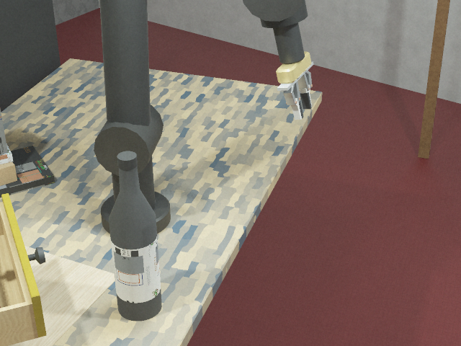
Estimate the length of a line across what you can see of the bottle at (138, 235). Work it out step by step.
Actual span ≈ 7.4 cm
Endpoints: (110, 237), (156, 234)
Span in pixels = √((156 - 110)² + (237 - 234)²) = 46 px
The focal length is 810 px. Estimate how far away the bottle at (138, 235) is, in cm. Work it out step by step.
Depth = focal length × actual span / span in pixels = 810 × 7.4 / 46 = 130.3 cm
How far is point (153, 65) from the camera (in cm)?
455.7
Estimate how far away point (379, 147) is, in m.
3.726
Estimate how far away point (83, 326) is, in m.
1.357
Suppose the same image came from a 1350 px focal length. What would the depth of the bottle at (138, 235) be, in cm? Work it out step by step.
Depth = focal length × actual span / span in pixels = 1350 × 7.4 / 46 = 217.2 cm
